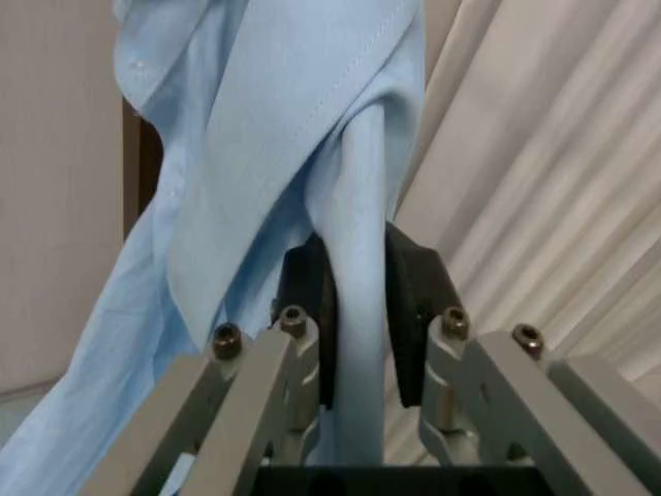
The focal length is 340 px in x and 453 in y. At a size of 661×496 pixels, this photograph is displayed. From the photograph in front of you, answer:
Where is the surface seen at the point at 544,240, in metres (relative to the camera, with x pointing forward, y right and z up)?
(0.416, 0.271, 0.008)

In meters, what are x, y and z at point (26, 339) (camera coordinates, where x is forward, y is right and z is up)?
(0.450, -0.406, -0.092)

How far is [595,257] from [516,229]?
86mm

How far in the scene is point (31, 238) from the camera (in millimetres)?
385

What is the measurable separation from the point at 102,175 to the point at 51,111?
70mm

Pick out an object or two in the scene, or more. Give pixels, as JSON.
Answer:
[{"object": "blue shirt", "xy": [258, 134]}]

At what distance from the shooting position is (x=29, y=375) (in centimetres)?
48.1

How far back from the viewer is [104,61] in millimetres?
333

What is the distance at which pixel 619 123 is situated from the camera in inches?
13.64

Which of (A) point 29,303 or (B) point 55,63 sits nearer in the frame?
(B) point 55,63

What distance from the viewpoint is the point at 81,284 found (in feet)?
1.468

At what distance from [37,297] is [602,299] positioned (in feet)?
2.314

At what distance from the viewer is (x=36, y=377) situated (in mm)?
490

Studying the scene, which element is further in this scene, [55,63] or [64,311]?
[64,311]

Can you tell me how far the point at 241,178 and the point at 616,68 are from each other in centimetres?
39.7

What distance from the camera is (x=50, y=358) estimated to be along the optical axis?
484mm

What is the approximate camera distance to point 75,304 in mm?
458

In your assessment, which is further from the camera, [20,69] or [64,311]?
[64,311]
